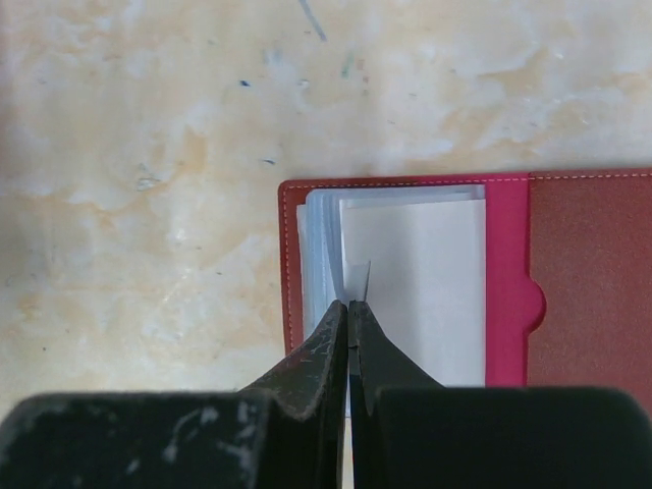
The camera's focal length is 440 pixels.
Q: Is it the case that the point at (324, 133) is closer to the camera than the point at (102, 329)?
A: Yes.
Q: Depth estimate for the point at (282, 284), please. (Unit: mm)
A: Depth: 196 mm.
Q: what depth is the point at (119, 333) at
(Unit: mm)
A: Estimated at 215 mm.
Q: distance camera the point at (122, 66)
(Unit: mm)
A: The camera is 200 mm from the point at (122, 66).
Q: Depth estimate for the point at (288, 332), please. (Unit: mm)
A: The point at (288, 332) sits about 198 mm away.
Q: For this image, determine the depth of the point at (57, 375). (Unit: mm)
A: 225 mm.
